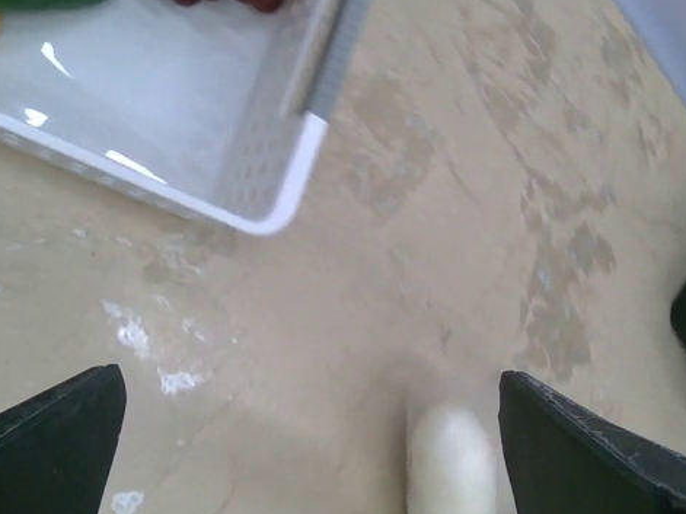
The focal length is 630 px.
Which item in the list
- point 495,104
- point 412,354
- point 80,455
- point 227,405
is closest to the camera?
point 80,455

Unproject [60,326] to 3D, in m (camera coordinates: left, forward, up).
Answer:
(0.144, 0.317, -0.036)

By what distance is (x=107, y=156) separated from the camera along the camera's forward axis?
1.076 feet

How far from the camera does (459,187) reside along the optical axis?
1.484 feet

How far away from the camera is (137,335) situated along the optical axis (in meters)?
0.34

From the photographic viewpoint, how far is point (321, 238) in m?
0.40

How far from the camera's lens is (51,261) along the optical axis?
1.035 feet

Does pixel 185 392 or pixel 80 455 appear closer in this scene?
pixel 80 455

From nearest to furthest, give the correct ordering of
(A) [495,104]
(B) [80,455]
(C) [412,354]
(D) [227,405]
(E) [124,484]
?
(B) [80,455]
(E) [124,484]
(D) [227,405]
(C) [412,354]
(A) [495,104]

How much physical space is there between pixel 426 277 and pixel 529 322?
0.357 ft

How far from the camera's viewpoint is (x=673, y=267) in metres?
0.58

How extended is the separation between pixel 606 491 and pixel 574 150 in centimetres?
46.9

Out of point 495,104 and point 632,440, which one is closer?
point 632,440

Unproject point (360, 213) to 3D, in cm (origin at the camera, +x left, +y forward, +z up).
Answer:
(-1.1, 41.0, 2.8)

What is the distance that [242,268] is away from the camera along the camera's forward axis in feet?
1.21

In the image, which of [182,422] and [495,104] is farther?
[495,104]

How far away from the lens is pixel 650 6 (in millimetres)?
554

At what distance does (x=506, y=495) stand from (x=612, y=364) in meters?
0.16

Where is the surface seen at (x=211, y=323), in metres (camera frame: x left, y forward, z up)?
(0.075, 0.358, -0.039)

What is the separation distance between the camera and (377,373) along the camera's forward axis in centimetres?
41.6

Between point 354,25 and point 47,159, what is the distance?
6.43 inches

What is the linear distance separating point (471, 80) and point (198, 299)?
0.832ft

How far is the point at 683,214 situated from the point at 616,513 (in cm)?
58.8
